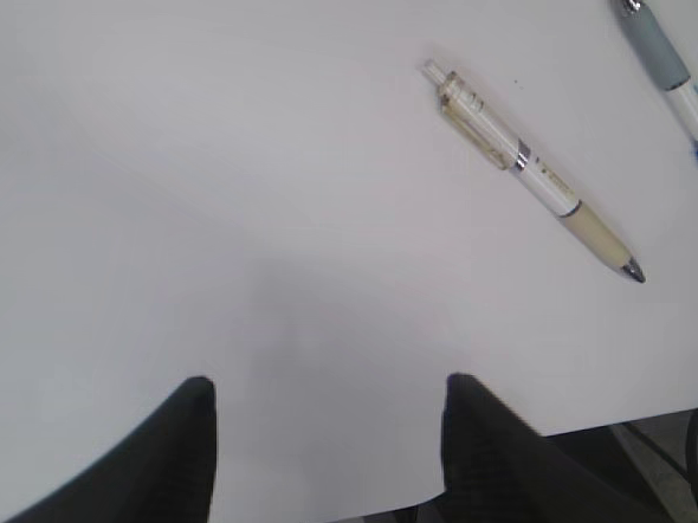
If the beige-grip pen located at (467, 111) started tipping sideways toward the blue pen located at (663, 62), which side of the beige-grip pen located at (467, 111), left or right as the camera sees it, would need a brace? right
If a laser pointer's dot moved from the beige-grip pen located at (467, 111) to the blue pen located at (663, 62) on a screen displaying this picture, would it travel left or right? right
